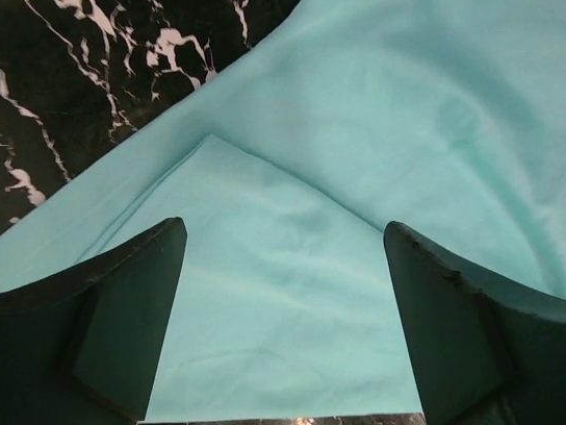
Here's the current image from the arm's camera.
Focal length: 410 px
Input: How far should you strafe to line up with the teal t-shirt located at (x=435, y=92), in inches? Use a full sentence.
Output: Measured left/right from the fingertips, the teal t-shirt located at (x=435, y=92) sits 3.5 inches right.
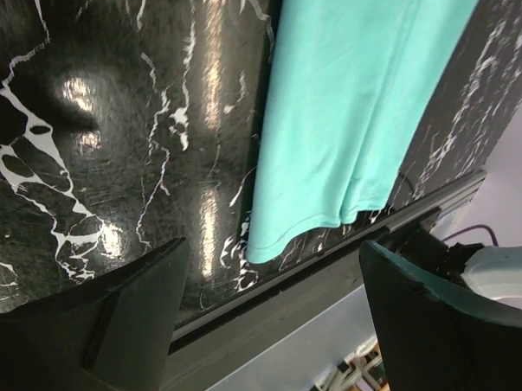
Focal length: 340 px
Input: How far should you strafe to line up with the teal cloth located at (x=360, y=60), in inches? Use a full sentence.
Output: Measured left/right from the fingertips, the teal cloth located at (x=360, y=60) sits 2.4 inches right.
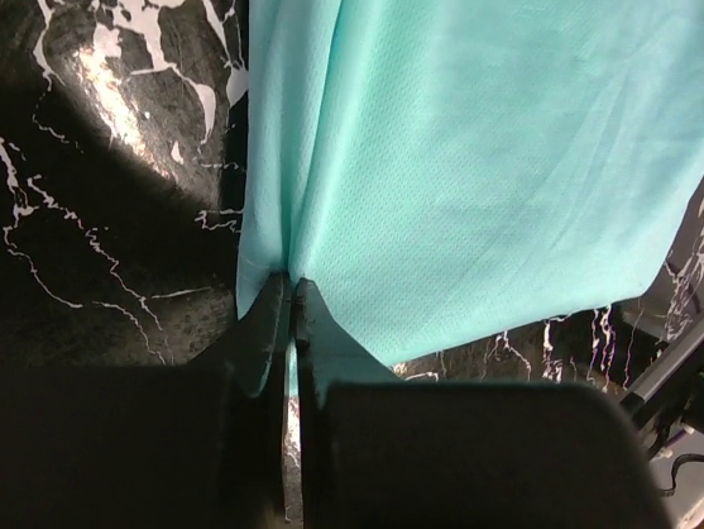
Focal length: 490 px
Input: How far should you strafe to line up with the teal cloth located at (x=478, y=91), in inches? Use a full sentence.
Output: Measured left/right from the fingertips, the teal cloth located at (x=478, y=91) sits 2.4 inches right.
